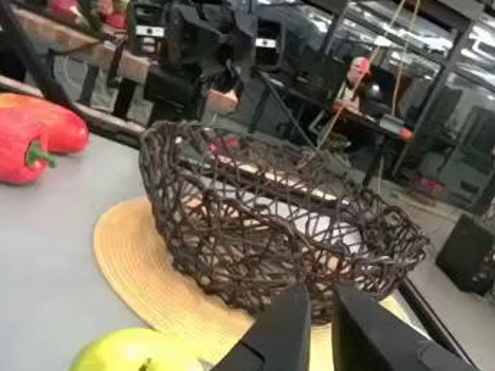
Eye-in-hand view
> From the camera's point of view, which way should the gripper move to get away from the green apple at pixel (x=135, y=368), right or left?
right
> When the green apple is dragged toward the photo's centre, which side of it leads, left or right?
right
